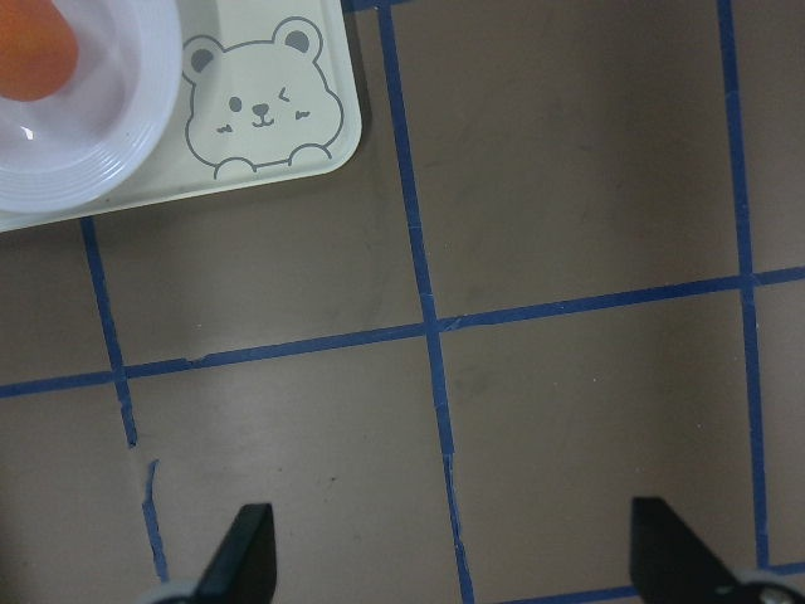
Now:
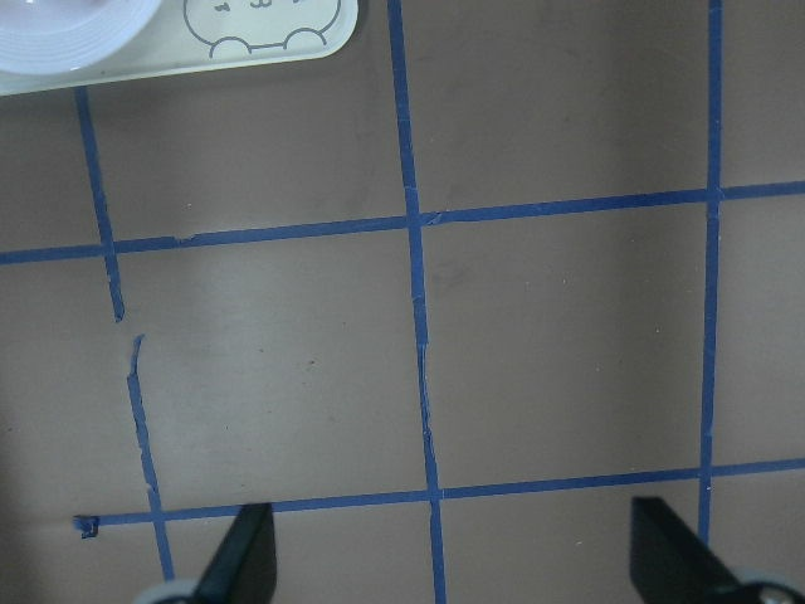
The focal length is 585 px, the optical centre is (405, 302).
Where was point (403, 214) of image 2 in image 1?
[420, 321]
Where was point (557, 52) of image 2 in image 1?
[569, 148]
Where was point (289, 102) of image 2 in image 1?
[297, 217]
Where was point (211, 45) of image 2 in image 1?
[215, 167]
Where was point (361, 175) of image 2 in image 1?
[374, 285]
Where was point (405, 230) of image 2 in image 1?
[423, 338]
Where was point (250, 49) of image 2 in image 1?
[255, 168]
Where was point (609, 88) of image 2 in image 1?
[626, 181]
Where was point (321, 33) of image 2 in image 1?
[325, 147]
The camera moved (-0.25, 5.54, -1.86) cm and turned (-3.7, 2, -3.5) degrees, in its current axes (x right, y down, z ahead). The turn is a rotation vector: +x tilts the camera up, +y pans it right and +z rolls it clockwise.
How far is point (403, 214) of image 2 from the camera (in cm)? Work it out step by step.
In image 1: (420, 321)
Lens distortion: small
Corrected for the turn = (420, 321) rotated by (3.7, -2, 3.5) degrees = (400, 283)
Disparity in y = 283 - 214 = 69 px
Pixels from centre = 283 - 302 = -19 px
Depth = (focal length * move down - pixels from centre * move ahead) / disparity = (585 * 5.54 - (-19) * (-1.86)) / 69 = (3240.9 - 35.34) / 69 = 3205.56 / 69 = 46.5 cm
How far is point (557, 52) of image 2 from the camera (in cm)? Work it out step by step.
In image 1: (569, 148)
Lens distortion: small
Corrected for the turn = (569, 148) rotated by (3.7, -2, 3.5) degrees = (560, 118)
Disparity in y = 118 - 52 = 66 px
Pixels from centre = 118 - 302 = -184 px
Depth = (focal length * move down - pixels from centre * move ahead) / disparity = (585 * 5.54 - (-184) * (-1.86)) / 66 = (3240.9 - 342.24) / 66 = 2898.66 / 66 = 43.9 cm
